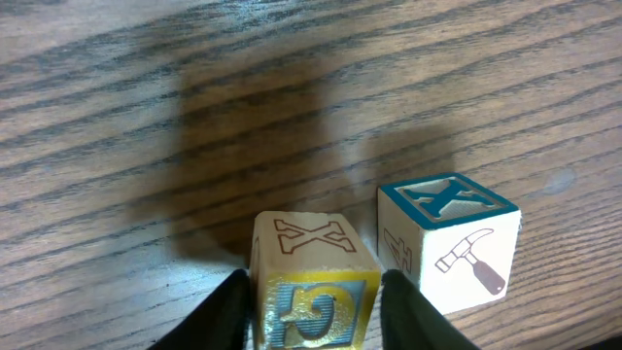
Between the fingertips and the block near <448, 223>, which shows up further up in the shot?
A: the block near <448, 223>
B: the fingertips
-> A
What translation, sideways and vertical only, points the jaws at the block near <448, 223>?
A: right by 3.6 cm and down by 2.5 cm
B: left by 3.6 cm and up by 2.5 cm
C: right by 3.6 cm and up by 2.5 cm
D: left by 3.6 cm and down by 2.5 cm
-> C
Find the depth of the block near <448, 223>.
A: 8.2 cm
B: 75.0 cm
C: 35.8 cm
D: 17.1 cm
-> A
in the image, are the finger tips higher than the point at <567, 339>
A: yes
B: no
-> A
